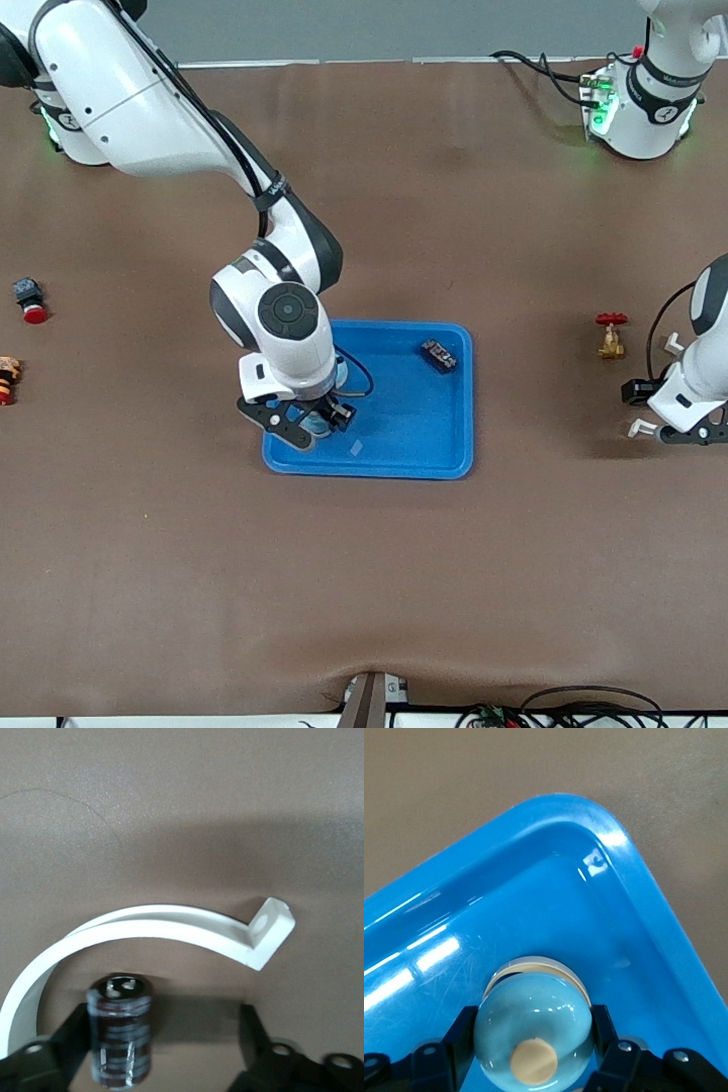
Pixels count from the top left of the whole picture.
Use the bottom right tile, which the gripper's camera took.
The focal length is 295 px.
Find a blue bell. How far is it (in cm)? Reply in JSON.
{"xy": [530, 1019], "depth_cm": 12.5}
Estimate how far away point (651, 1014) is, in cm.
16.2
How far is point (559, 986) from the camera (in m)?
0.13
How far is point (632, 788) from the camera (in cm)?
16.0
